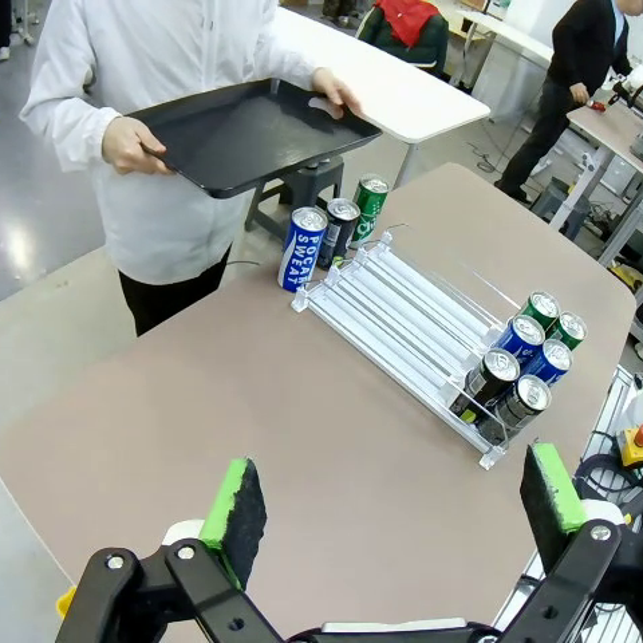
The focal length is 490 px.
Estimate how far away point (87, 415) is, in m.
0.532
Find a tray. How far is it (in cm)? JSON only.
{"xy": [237, 137], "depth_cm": 70.3}
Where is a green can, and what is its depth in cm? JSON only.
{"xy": [371, 193], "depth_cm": 76.9}
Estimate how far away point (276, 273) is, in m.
0.763
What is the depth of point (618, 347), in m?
0.908
